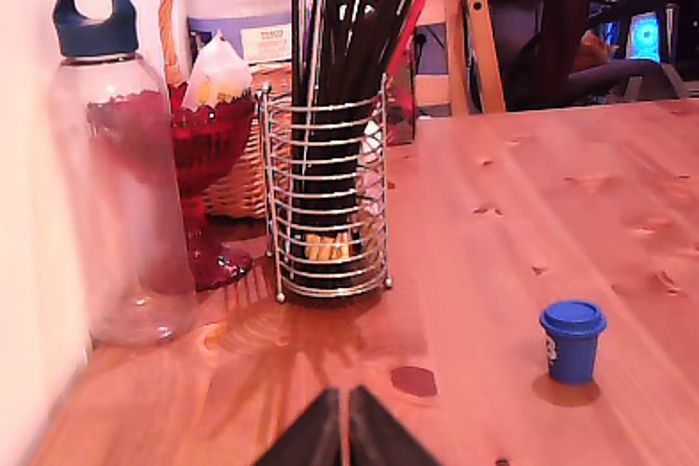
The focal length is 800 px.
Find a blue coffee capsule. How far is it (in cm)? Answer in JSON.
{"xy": [571, 340], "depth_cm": 48.9}
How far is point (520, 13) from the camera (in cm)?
172.4
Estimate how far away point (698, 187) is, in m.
0.898
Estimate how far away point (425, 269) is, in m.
0.684
